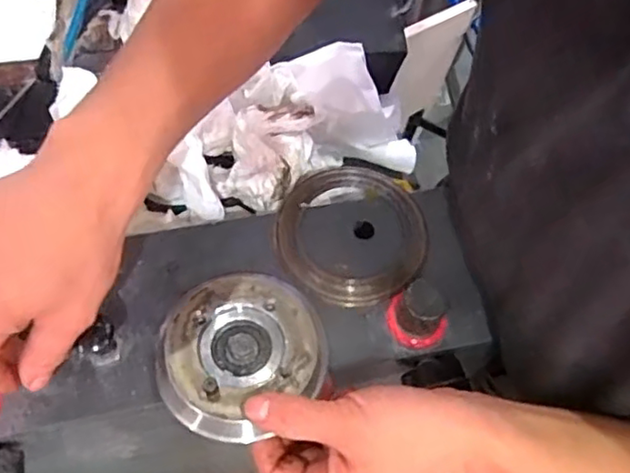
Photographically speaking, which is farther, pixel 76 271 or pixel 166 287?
pixel 166 287

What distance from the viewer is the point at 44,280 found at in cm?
29.8

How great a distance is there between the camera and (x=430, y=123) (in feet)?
3.578

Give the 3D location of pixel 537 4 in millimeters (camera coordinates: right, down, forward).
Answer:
(107, -111, 303)

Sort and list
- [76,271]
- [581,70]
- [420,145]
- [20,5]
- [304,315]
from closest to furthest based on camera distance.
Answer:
1. [581,70]
2. [76,271]
3. [304,315]
4. [20,5]
5. [420,145]

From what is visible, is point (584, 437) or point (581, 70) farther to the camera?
point (584, 437)

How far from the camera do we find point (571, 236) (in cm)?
29.9

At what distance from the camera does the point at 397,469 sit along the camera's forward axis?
0.327 meters

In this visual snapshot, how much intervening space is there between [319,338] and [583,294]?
0.149 meters

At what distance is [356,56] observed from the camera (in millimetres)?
499

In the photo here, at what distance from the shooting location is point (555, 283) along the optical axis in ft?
1.035

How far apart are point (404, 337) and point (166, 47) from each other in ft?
0.709

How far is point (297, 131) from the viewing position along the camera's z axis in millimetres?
469

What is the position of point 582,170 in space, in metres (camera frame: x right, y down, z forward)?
(0.118, -0.029, 0.279)

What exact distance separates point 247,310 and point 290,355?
0.123ft

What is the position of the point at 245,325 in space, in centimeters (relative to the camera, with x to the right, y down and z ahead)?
(-4.2, 5.4, 38.2)

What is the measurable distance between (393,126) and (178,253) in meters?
0.243

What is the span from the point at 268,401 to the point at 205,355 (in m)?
0.050

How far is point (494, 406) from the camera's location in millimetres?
338

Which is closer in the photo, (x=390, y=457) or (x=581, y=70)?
(x=581, y=70)

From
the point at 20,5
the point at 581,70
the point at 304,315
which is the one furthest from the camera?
the point at 20,5

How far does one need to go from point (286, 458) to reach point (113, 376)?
0.371 ft

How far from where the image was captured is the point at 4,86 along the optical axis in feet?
1.587
